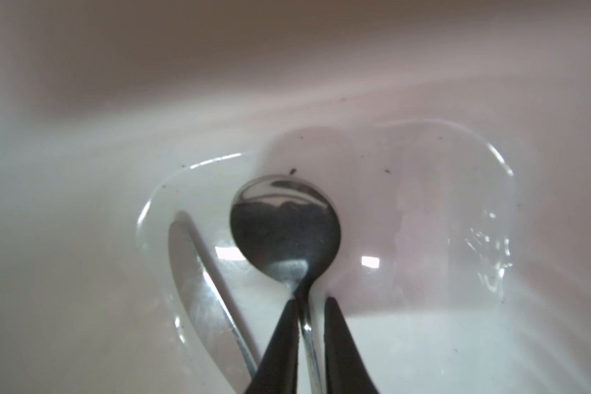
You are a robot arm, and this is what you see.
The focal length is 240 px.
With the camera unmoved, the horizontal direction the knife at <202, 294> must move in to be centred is right.
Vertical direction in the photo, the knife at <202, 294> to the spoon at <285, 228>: up.
